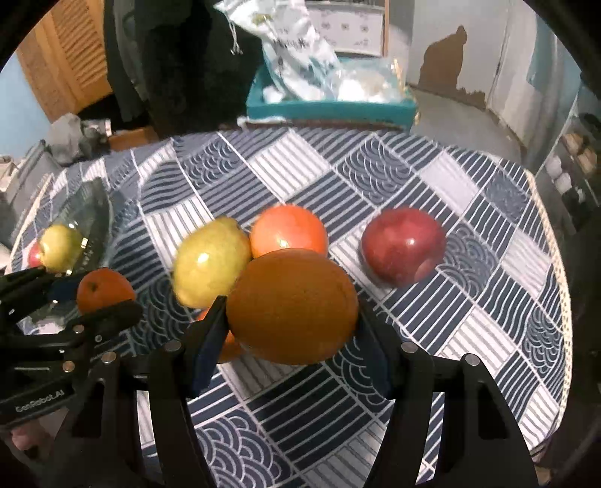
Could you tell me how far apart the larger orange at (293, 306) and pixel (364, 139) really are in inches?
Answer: 9.4 inches
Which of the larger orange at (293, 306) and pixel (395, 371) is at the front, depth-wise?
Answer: pixel (395, 371)
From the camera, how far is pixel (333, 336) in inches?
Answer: 3.6 inches
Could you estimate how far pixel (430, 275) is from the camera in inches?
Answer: 7.7 inches
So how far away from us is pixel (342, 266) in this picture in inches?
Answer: 8.4 inches
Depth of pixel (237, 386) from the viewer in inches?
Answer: 6.2 inches
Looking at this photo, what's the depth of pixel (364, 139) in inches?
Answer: 10.0 inches
